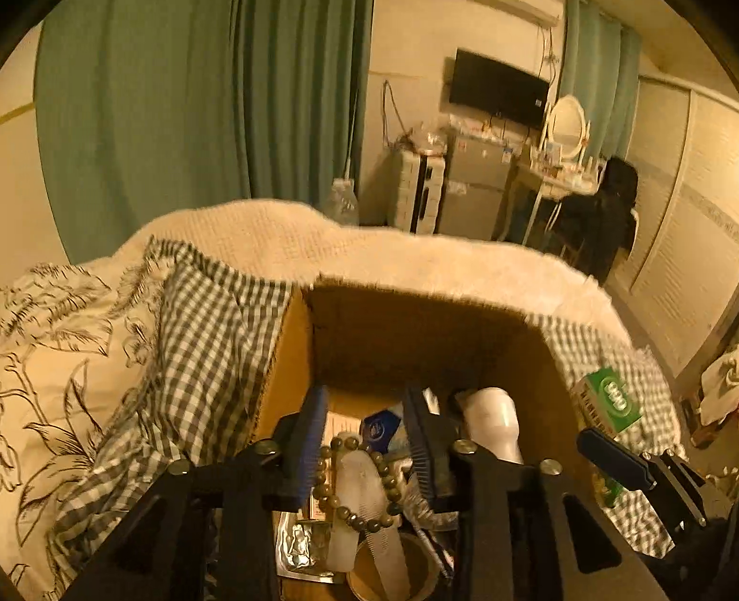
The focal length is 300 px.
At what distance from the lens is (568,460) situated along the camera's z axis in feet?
0.539

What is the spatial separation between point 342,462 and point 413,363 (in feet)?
0.459

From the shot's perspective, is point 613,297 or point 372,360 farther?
point 613,297

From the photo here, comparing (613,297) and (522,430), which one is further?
(613,297)

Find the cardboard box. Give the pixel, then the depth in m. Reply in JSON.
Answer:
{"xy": [298, 353], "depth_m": 0.246}

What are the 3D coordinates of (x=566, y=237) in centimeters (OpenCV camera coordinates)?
(116.3, -38.9, 143.8)

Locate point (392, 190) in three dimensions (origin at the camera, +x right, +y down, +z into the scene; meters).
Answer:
(0.154, -0.730, 1.861)

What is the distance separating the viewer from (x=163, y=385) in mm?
247

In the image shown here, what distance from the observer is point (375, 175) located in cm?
200.3

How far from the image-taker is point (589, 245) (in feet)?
4.065

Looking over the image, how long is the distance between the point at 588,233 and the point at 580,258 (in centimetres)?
14.6

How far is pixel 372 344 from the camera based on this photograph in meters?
0.299

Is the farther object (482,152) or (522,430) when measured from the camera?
(482,152)

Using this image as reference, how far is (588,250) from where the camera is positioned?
4.112ft

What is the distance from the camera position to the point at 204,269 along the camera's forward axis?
42.0 centimetres

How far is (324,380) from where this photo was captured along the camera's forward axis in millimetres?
338

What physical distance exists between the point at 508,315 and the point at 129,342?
1.275 feet

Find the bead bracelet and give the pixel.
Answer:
(360,487)

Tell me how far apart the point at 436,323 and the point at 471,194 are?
1693 millimetres
